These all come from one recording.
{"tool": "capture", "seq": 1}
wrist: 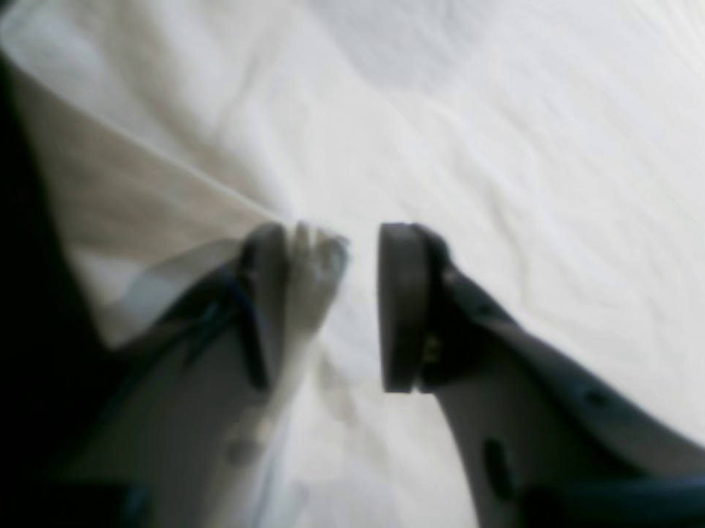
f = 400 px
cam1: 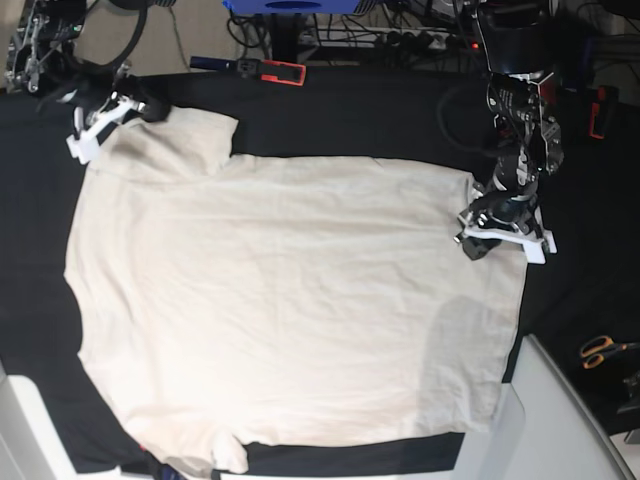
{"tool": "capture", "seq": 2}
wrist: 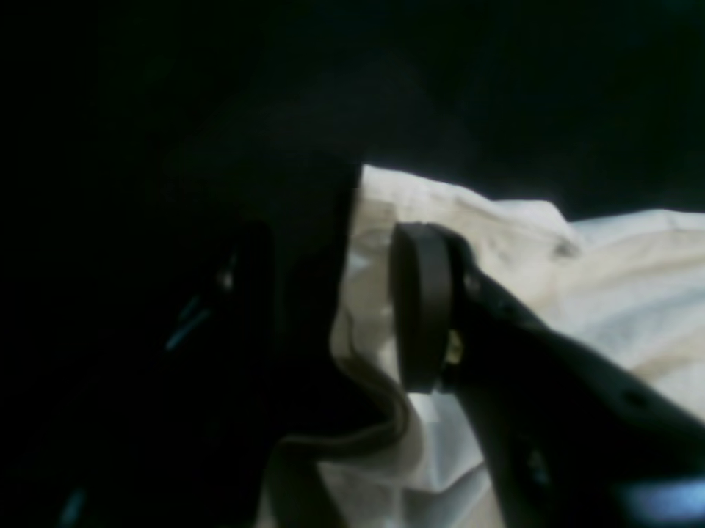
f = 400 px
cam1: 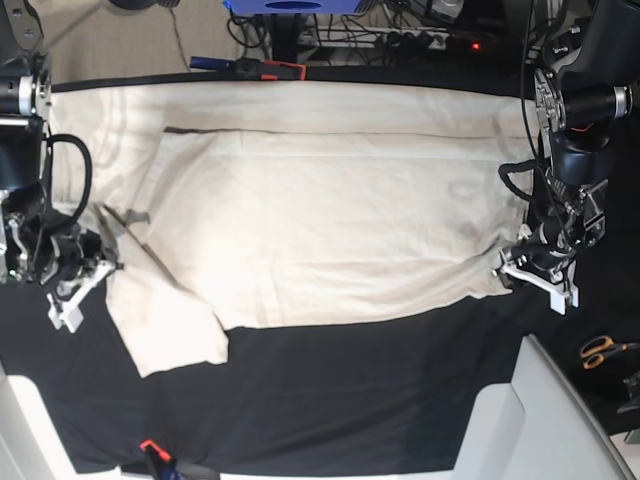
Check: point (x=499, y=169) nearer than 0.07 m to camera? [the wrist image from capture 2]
no

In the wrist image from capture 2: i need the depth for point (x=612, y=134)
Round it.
0.16 m or so.

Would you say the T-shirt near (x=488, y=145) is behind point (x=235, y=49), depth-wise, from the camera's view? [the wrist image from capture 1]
yes

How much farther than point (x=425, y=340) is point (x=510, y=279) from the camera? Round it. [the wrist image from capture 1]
The gap is 0.09 m.

